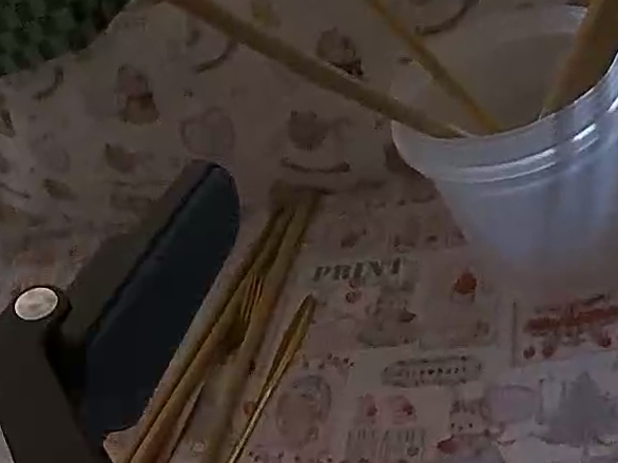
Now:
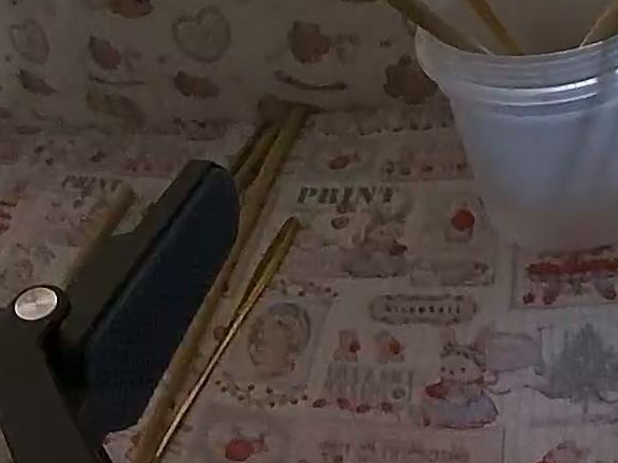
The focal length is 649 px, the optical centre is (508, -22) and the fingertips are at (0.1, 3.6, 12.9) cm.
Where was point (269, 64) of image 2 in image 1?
[274, 154]
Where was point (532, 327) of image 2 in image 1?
[533, 380]
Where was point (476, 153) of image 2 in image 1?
[465, 224]
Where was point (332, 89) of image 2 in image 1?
[336, 171]
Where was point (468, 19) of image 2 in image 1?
[440, 101]
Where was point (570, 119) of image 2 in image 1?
[538, 188]
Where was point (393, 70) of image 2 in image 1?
[389, 149]
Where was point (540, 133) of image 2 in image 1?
[515, 202]
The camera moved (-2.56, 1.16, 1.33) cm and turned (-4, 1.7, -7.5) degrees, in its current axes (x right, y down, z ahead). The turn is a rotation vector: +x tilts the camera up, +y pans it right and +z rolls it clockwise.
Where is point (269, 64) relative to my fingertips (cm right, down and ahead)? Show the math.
Match in image 1: (274, 154)
Lens distortion: too large to triangulate
Depth ≈ 34.0 cm
Right of the camera ≈ -13.3 cm
Down from the camera ≈ 4.8 cm
Offset = (right, down, depth) - fingertips = (-13.3, 4.8, 34.0) - (0.1, 3.6, 12.9) = (-13.4, 1.2, 21.1) cm
Between the fingers? no
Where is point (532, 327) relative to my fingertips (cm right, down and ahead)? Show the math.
Match in image 1: (533, 380)
Lens distortion: too large to triangulate
Depth ≈ 21.8 cm
Right of the camera ≈ 0.9 cm
Down from the camera ≈ 13.1 cm
Offset = (right, down, depth) - fingertips = (0.9, 13.1, 21.8) - (0.1, 3.6, 12.9) = (0.8, 9.5, 8.9) cm
Between the fingers? no
